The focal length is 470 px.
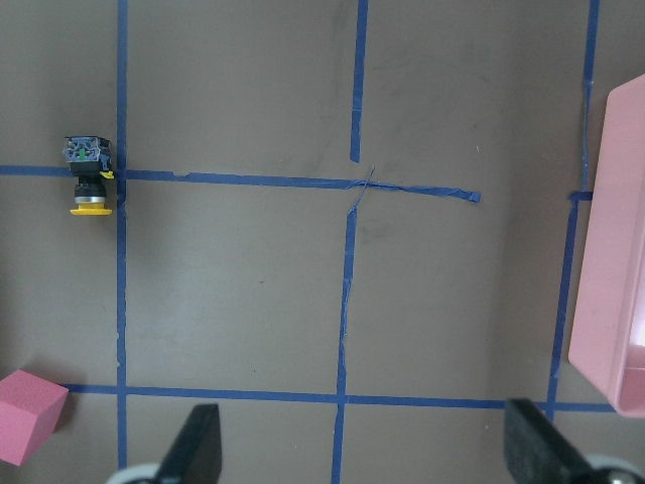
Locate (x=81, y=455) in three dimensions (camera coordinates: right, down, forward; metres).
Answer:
(-0.274, 0.239, 0.527)

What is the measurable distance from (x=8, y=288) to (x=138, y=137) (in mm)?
217

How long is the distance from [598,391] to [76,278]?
1.920 feet

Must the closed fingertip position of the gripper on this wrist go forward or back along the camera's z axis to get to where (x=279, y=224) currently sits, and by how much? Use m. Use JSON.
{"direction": "forward", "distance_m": 0.330}

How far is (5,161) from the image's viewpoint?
0.481m

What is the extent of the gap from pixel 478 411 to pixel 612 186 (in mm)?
275

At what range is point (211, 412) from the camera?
5.47 inches

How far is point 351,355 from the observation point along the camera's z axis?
51.2 centimetres

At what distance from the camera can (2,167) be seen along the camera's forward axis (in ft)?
1.579

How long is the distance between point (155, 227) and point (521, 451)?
43.3 centimetres

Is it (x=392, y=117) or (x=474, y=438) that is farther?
(x=474, y=438)

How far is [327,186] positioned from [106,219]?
23.3cm

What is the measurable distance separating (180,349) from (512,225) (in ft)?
1.244

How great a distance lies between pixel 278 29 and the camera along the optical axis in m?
0.463

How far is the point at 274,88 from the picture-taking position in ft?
1.545

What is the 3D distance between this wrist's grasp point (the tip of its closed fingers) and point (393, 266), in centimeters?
34.5

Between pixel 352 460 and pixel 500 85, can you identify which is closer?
pixel 500 85

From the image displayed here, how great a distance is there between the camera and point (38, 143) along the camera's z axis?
0.478 meters

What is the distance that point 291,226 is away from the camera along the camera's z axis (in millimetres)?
491

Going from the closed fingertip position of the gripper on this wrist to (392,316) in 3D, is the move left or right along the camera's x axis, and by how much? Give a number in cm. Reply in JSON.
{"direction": "right", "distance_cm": 6.2}

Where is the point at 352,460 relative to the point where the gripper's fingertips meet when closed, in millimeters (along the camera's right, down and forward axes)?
(20, 188, 369)

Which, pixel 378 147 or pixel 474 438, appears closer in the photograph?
pixel 378 147

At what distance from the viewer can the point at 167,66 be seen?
0.467 metres

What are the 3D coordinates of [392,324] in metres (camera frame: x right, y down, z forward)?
(0.075, 0.087, 0.507)

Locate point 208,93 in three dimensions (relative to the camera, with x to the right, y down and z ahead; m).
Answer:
(-0.116, -0.152, 0.471)
